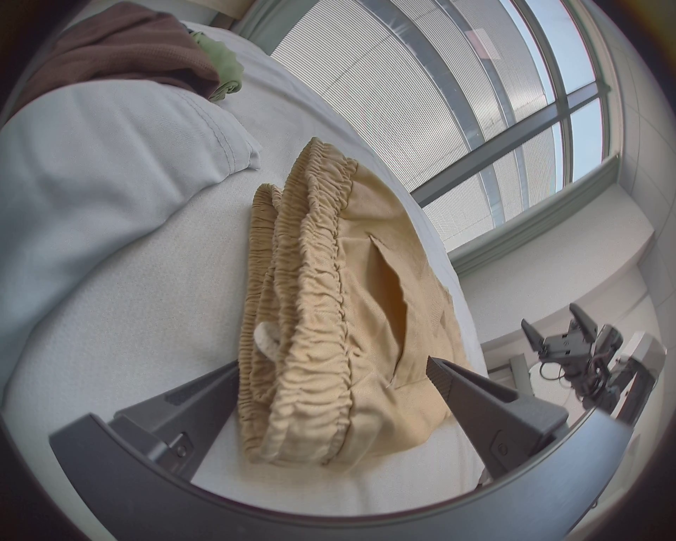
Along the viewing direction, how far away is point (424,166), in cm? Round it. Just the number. 113
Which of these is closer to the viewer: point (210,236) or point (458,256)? point (210,236)
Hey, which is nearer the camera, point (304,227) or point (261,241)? point (304,227)
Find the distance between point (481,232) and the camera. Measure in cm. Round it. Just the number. 149
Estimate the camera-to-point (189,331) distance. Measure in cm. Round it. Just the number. 6
